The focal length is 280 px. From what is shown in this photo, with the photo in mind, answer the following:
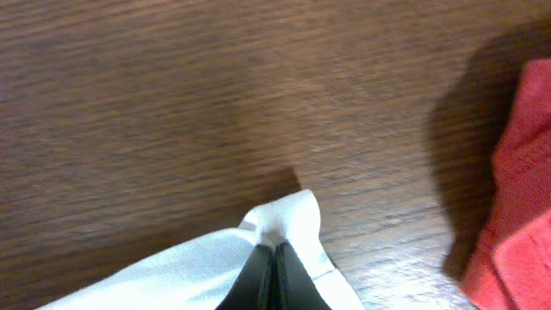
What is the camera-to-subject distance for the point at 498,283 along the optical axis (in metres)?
0.090

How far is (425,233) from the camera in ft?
0.328

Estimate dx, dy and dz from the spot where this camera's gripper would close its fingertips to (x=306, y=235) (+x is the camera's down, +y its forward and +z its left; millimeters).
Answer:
(-7, 2, -12)

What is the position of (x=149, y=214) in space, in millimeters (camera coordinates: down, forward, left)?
(21, 97, 43)

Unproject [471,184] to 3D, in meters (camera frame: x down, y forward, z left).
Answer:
(0.011, 0.100, -0.071)

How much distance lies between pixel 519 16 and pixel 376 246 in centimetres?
9.5

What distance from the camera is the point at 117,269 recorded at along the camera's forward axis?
9.8 centimetres

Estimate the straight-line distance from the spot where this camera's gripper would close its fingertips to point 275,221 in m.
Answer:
0.012

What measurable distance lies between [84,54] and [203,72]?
40mm

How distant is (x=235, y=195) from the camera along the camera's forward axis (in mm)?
97

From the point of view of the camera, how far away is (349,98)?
97mm

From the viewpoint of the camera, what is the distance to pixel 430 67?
97 mm

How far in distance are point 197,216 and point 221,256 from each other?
1.6 centimetres

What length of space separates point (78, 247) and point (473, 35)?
15.7cm

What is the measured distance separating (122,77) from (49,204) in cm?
5.1

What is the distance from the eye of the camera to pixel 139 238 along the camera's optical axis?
97 millimetres

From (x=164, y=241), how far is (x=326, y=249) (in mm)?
57

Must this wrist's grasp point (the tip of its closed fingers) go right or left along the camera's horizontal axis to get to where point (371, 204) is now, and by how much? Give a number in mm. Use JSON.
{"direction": "right", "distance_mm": 35}

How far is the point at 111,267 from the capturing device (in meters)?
0.097

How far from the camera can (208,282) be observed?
0.318 feet

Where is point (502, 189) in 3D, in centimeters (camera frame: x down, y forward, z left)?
(1.1, 8.6, -7.1)
